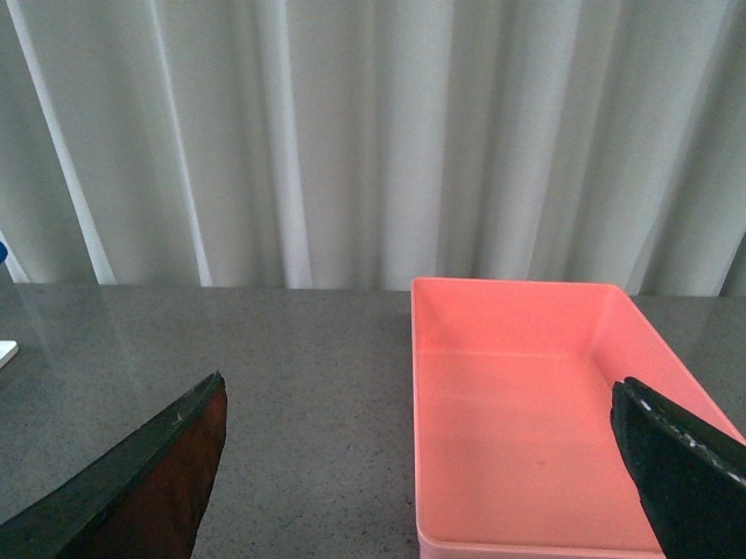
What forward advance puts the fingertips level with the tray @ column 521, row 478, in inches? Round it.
8
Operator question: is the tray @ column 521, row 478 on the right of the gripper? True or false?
True
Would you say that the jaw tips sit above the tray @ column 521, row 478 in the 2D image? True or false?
True
